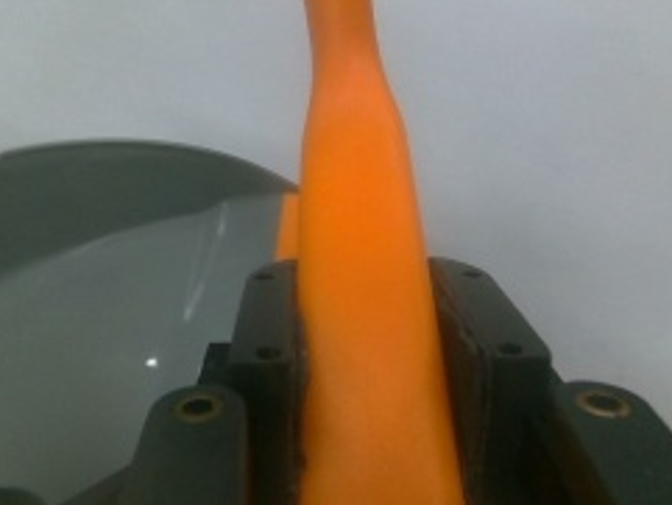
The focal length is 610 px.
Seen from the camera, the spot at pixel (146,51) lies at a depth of 26.5 cm.
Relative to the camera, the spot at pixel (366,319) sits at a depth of 9.0 cm.
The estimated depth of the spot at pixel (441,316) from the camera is 9.3 cm.
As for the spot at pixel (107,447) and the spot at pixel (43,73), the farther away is the spot at pixel (43,73).
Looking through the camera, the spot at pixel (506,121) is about 22.1 cm away.
